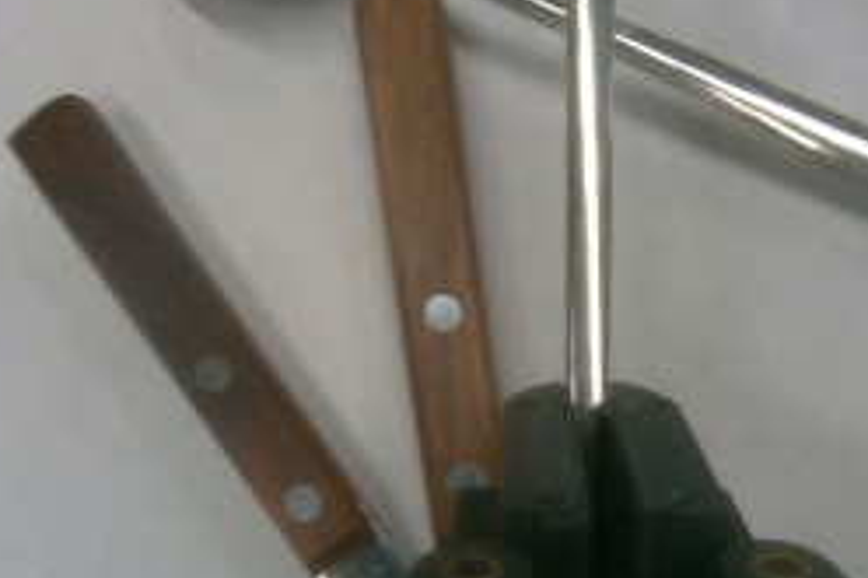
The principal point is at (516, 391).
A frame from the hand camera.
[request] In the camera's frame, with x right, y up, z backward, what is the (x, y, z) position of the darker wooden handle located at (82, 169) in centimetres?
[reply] (-7.7, 3.9, -13.4)
